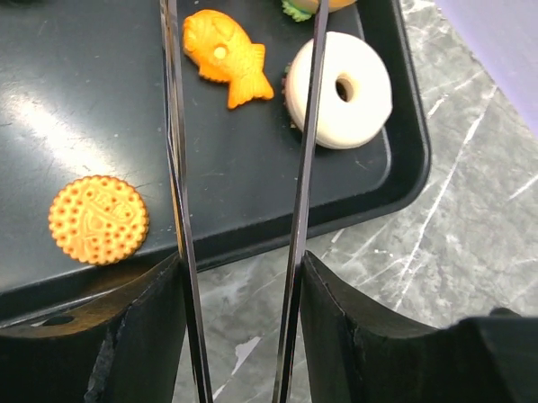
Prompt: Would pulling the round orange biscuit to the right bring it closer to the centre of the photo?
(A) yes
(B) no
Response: A

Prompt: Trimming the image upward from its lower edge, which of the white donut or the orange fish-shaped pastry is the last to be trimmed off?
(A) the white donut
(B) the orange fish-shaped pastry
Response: B

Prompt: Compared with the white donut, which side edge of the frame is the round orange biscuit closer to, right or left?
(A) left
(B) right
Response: A

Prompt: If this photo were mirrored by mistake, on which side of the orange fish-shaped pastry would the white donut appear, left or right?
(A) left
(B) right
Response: A

